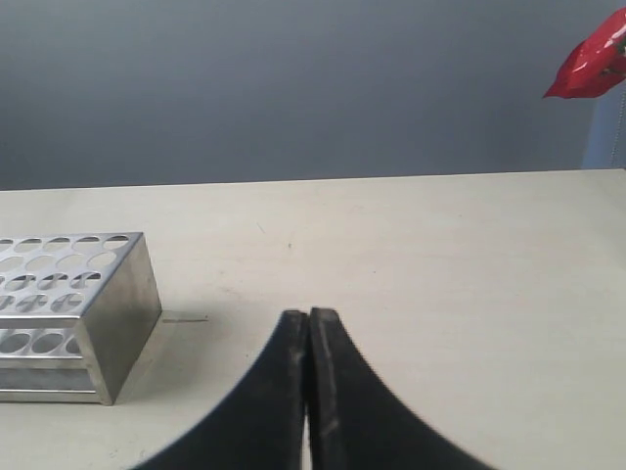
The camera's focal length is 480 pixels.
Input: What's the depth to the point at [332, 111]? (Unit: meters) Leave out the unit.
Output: 0.938
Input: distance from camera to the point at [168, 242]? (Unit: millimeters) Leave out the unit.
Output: 565
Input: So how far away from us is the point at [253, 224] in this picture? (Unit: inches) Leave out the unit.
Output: 23.2
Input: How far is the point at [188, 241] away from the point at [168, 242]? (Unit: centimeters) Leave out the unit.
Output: 2.3
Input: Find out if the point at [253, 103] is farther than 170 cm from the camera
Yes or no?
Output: no
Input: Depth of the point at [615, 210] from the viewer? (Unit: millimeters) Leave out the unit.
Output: 564
